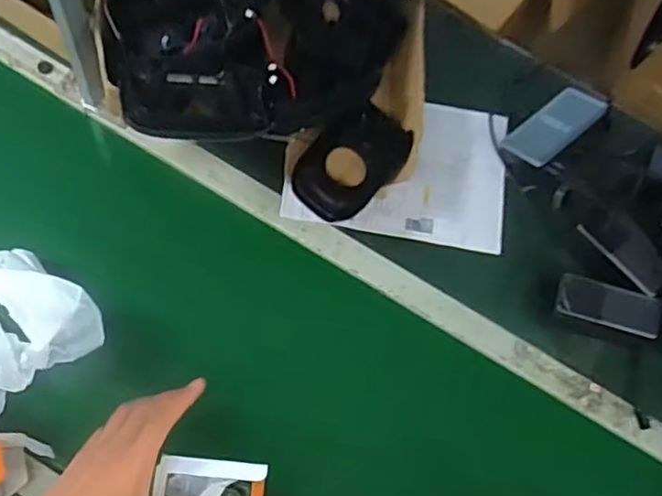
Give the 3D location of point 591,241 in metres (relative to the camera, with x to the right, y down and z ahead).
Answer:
(0.324, 0.000, 0.822)

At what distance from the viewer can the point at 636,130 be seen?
89.1cm

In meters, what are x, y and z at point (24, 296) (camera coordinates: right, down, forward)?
(-0.326, 0.053, 0.628)

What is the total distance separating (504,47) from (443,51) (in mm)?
81

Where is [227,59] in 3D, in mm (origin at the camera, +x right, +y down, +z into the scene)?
(-118, -201, 721)

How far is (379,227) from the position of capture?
0.83m

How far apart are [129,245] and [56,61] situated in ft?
0.85

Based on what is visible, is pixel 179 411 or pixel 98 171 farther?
pixel 98 171

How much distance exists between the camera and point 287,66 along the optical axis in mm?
766

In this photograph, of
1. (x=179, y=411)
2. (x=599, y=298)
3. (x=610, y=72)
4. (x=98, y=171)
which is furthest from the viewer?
(x=610, y=72)

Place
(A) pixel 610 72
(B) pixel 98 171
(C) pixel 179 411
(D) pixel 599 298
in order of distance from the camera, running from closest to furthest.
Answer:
(C) pixel 179 411
(D) pixel 599 298
(B) pixel 98 171
(A) pixel 610 72

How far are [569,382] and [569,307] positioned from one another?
0.10 m

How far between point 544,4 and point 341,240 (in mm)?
1206

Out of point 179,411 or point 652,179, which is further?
point 652,179

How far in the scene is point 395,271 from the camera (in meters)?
0.81

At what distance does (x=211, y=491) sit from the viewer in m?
0.55

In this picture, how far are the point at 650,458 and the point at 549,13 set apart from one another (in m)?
1.30

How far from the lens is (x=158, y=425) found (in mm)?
482

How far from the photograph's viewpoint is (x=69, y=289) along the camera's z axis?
63.2cm

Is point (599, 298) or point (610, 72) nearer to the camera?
point (599, 298)

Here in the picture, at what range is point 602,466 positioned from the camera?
2.566 ft

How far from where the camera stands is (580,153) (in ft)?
2.83

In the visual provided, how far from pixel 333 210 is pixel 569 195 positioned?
33.1 centimetres
